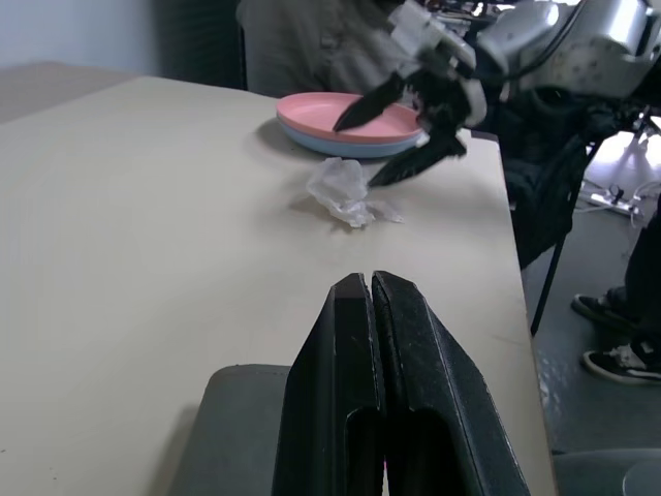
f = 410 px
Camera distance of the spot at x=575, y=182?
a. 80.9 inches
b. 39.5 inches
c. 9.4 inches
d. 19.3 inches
b
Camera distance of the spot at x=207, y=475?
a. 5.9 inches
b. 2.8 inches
a
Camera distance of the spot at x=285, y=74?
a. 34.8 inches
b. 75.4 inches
a
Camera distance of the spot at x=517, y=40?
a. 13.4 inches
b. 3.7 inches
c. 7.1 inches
a
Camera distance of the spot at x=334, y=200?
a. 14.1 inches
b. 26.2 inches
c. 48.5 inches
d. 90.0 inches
a
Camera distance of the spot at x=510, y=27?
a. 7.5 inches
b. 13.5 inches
b
